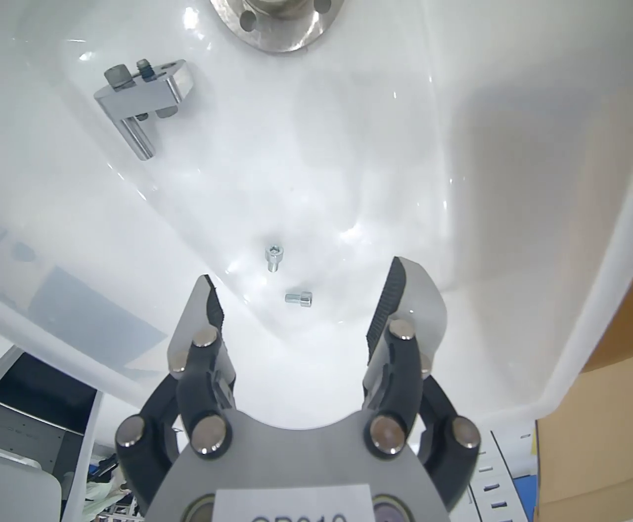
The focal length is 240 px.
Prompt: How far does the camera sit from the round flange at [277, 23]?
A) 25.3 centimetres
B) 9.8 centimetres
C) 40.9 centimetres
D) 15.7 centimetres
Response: B)

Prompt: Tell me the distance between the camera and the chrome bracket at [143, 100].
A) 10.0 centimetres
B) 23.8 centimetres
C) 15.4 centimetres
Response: A)

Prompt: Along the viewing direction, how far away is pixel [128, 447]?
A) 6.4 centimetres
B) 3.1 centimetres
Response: A)

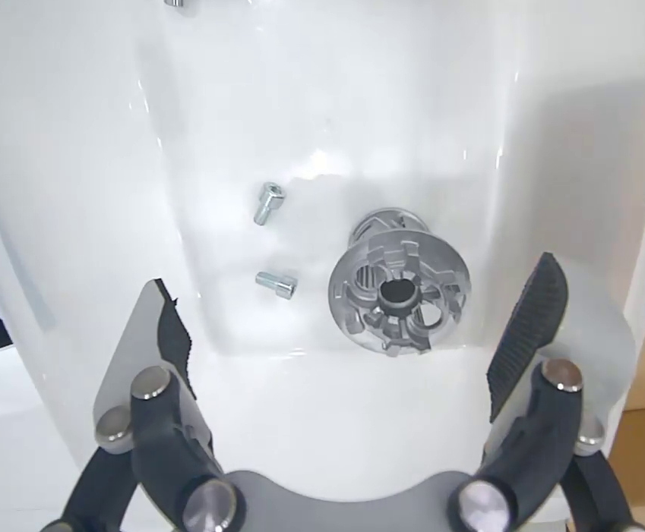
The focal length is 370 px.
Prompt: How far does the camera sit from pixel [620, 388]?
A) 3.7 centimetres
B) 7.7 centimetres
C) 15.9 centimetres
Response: B)

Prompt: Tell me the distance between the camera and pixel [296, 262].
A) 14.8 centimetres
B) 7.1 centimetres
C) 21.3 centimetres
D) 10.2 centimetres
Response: C)

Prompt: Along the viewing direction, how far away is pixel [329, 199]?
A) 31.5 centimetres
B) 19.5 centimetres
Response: B)

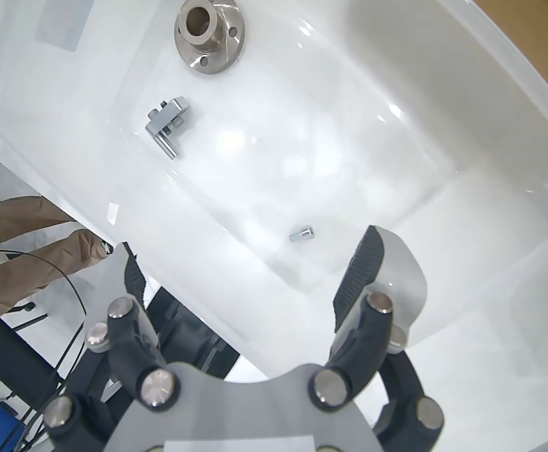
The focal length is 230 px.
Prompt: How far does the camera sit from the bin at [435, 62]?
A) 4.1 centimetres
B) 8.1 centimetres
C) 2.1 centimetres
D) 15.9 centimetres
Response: D)

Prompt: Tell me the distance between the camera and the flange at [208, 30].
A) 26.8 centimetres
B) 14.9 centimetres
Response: B)

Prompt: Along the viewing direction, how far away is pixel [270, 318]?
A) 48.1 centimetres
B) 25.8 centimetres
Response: B)

